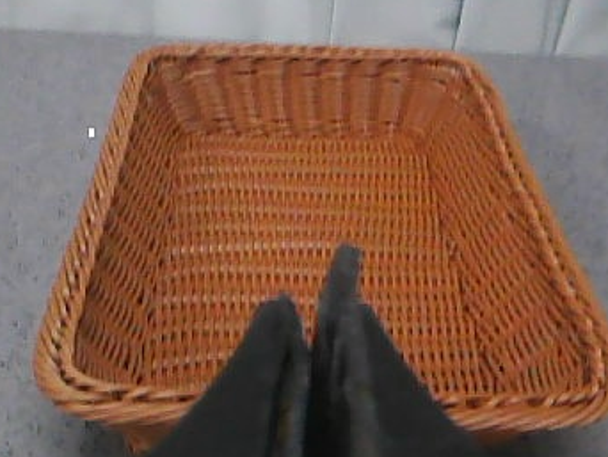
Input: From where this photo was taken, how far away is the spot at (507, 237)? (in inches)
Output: roughly 18.7 in
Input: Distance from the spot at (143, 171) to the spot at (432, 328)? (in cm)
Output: roughly 19.3 cm
